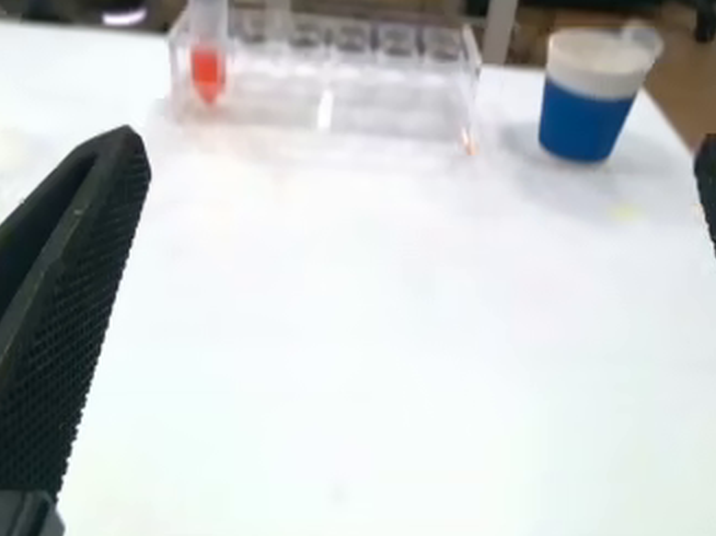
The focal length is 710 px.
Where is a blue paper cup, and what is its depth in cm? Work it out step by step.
Pixel: (601, 64)
Edge pixels: (593, 163), (607, 30)
Apparent size = √((607 - 593)² + (163 - 30)²) = 134 px
True size ≈ 10.7 cm
Distance from the camera = focal length · true size / apparent size = 710 · 10.7 / 134 = 56.7 cm
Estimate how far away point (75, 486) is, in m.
0.31
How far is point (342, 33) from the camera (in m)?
0.60
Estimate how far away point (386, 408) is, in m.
0.36
